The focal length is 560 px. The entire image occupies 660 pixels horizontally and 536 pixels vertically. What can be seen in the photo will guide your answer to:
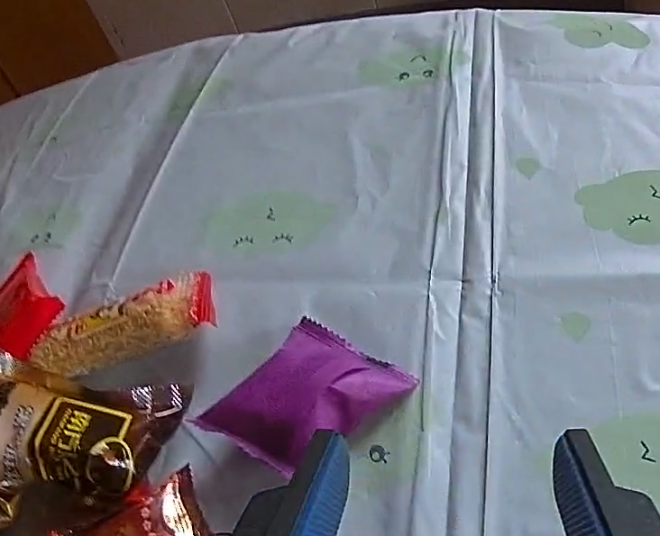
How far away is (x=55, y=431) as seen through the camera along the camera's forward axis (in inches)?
7.80

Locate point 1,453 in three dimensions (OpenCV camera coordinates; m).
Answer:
(-0.144, 0.074, 0.197)

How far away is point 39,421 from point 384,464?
0.14 meters

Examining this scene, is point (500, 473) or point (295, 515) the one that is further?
point (500, 473)

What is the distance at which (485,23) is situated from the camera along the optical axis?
0.33 meters

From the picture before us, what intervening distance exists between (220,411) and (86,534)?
8.0 cm

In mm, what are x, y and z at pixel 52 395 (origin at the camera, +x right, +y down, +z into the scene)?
(-121, 51, 213)

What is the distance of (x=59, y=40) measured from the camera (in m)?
1.30

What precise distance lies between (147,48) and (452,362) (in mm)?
1590

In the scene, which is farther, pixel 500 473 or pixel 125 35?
pixel 125 35

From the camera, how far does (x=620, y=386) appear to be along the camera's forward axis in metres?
0.18

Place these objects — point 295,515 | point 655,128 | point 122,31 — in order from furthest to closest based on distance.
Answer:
point 122,31 → point 655,128 → point 295,515

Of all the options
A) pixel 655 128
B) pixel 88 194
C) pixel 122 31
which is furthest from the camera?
pixel 122 31

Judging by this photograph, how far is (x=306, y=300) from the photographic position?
0.24 metres

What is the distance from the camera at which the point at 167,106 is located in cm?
38.2

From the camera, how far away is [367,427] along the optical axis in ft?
0.66

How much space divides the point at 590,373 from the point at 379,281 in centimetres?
9.6

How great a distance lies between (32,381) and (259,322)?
0.361ft

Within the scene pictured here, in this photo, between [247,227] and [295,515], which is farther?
[247,227]

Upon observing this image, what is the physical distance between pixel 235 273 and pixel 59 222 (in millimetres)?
164

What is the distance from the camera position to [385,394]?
7.53 inches

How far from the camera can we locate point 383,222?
25.4 centimetres

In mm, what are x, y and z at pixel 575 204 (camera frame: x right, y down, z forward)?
(108, -29, 229)
